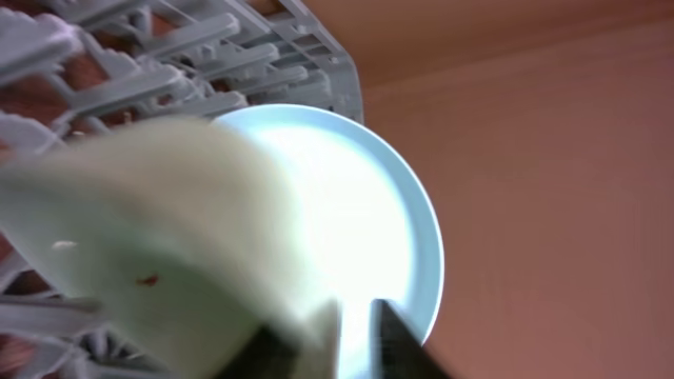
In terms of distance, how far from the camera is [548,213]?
50.5 centimetres

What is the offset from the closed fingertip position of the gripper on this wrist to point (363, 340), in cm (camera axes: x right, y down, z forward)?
(1.8, 5.7, 11.0)

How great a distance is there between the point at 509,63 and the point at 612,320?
400 millimetres

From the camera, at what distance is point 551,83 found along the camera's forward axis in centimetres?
50.6

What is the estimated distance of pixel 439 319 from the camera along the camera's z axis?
556 mm

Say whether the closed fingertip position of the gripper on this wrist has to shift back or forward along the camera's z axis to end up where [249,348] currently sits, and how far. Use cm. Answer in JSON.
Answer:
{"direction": "back", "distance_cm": 3.1}

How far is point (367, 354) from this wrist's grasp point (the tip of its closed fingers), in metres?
0.13

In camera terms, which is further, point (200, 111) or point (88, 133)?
point (200, 111)

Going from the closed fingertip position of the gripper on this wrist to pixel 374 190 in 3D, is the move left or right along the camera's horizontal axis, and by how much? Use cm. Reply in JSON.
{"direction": "right", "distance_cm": 2.5}

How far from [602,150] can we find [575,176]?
0.05 metres

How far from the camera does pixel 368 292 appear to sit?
210 mm

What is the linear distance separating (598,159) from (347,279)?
18.57 inches

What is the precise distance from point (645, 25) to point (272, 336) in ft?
2.14

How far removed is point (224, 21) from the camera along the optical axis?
0.23 metres

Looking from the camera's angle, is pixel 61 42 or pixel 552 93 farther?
pixel 552 93

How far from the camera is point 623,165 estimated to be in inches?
18.76

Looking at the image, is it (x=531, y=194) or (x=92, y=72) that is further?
(x=531, y=194)

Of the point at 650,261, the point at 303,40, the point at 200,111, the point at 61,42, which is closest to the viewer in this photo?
the point at 61,42

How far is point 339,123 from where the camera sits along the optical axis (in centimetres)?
20.7

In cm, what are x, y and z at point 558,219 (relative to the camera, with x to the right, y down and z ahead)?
(33.2, 4.6, 50.0)

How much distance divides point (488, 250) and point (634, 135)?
255 mm

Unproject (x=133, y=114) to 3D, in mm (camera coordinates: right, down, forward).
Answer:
(-126, -46, 212)

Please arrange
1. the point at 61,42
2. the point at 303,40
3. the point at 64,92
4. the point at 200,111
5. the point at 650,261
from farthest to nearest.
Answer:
the point at 650,261 > the point at 303,40 > the point at 200,111 > the point at 64,92 > the point at 61,42

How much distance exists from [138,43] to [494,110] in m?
0.49

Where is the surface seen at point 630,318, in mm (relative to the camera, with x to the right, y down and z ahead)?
(411, 181, 470)

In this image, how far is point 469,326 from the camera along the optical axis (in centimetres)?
54.0

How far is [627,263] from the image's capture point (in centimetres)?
47.2
